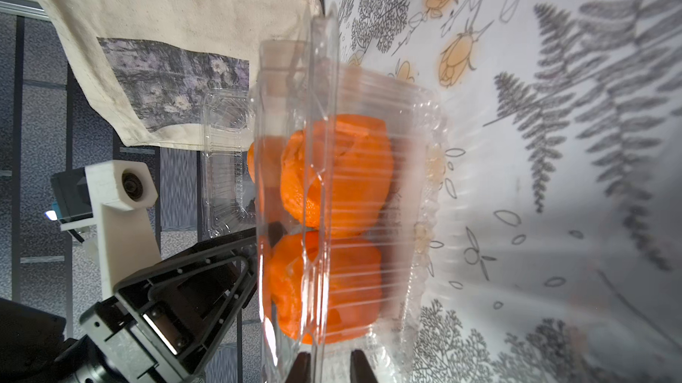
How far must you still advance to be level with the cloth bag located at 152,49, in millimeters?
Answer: In the pointing direction, the distance still to close between the jaws and the cloth bag located at 152,49 is 303 mm.
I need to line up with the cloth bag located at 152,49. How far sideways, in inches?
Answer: The horizontal offset in the image from the tool tip to the cloth bag located at 152,49 is 8.6 in to the left.
